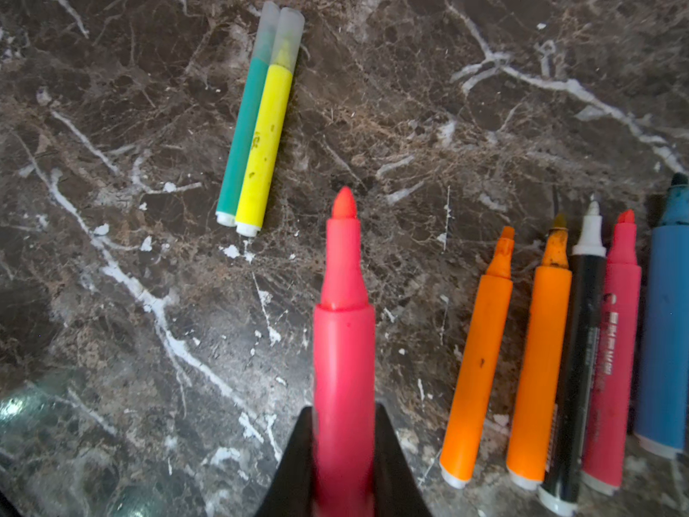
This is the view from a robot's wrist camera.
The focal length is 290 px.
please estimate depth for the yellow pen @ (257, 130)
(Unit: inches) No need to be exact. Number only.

7

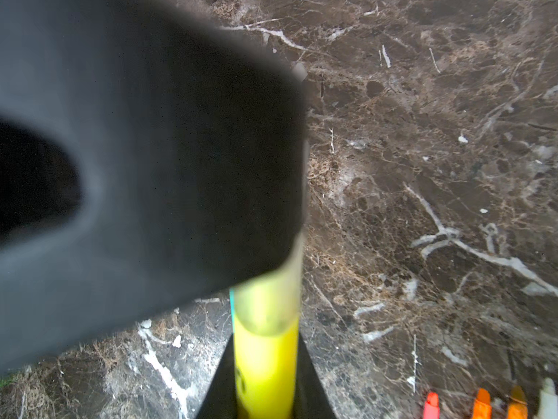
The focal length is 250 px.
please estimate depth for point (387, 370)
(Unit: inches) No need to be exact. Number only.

7

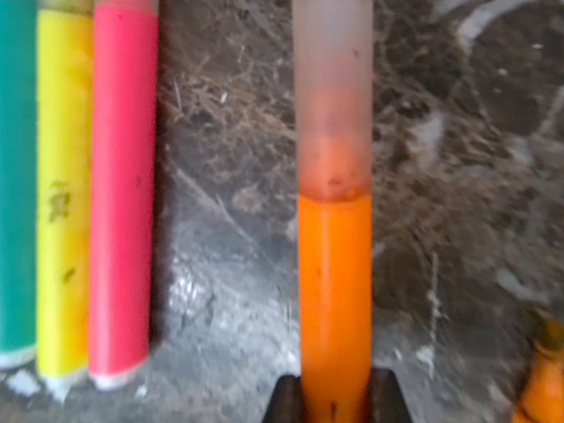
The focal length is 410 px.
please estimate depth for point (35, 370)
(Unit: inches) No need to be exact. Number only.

6

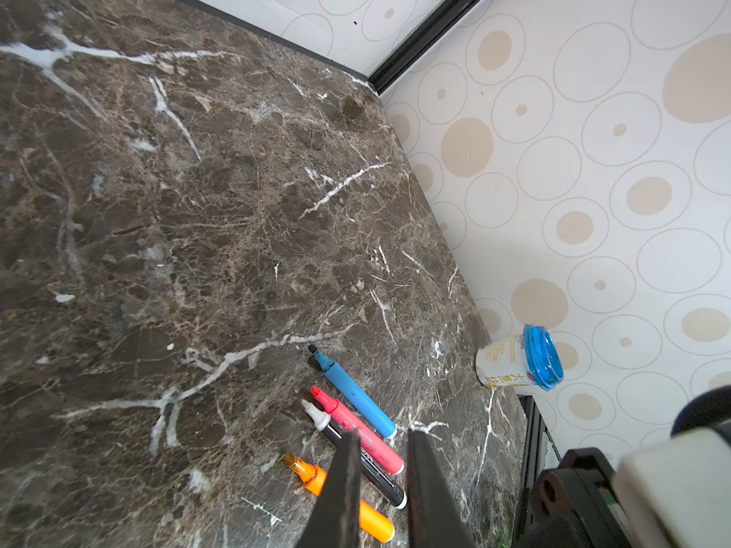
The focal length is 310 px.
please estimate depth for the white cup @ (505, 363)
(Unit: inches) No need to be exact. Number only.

18

